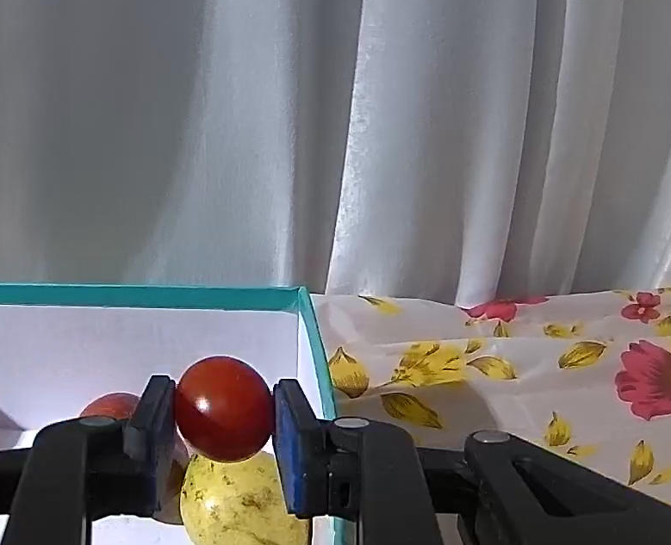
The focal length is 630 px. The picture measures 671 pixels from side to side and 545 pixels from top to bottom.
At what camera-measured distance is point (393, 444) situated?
9.3cm

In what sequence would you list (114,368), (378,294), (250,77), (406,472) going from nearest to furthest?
1. (406,472)
2. (114,368)
3. (250,77)
4. (378,294)

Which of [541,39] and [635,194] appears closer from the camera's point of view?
[541,39]

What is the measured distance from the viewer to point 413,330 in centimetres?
49.5

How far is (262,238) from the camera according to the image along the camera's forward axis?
50.7 cm

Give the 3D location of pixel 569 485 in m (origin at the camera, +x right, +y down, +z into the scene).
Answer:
(0.033, 0.028, 0.080)

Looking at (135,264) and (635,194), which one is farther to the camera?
(635,194)

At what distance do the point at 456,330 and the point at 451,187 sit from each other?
4.42 inches

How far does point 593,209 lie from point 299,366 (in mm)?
363

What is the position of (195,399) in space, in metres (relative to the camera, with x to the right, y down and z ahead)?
(-0.028, 0.026, 0.128)

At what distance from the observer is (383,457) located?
0.088m

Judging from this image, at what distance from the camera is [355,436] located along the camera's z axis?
3.94 inches

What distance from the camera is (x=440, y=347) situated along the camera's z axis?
18.87 inches

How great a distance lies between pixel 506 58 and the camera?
45.6 cm

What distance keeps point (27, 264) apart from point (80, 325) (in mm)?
155

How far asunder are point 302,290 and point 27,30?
25.7 centimetres

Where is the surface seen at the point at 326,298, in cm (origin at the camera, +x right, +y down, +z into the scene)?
(-0.7, 2.1, 51.7)

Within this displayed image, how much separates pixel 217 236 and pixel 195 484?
24.8 cm

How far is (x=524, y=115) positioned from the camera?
482 millimetres

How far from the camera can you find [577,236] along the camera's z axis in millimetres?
579

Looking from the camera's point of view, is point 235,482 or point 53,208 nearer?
point 235,482

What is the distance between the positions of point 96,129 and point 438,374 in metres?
0.302

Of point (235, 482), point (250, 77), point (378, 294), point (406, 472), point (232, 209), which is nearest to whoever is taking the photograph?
point (406, 472)
